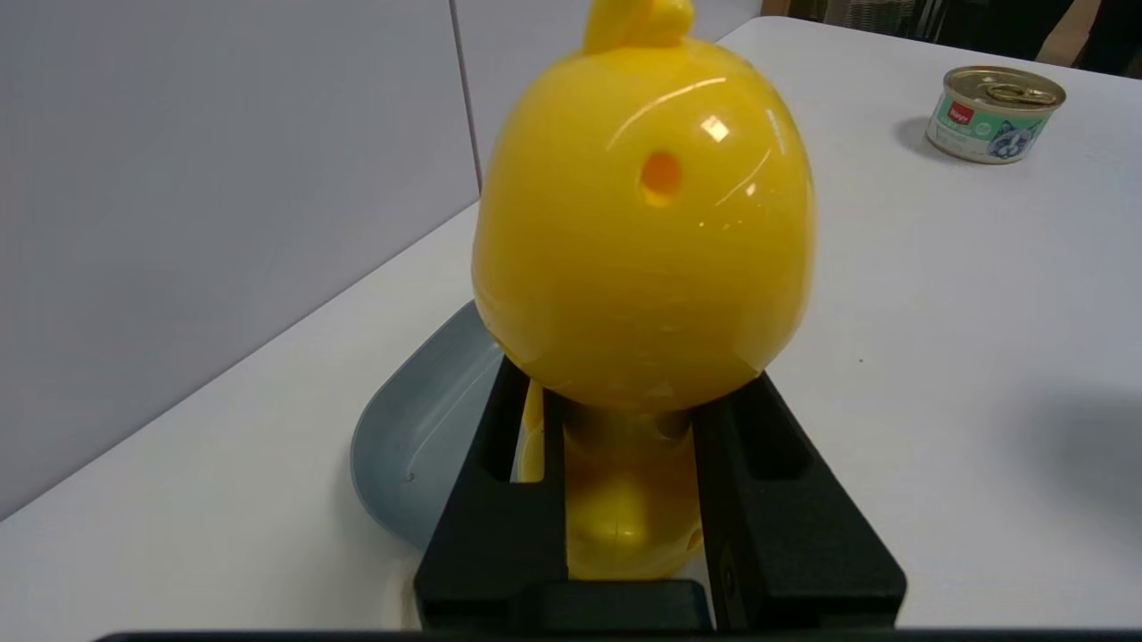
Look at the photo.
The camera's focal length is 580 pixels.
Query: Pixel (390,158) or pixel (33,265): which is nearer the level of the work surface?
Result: Pixel (390,158).
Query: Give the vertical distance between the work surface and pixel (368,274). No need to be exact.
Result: 0 inches.
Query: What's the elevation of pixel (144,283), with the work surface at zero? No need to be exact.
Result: 2 inches.
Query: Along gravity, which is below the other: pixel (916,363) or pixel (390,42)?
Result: Pixel (916,363).
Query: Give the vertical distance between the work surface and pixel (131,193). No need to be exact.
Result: 4 inches.
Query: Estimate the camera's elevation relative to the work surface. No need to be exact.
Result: 8 inches.
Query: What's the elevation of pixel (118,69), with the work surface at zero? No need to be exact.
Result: 5 inches.
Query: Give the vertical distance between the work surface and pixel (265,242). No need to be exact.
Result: 2 inches.
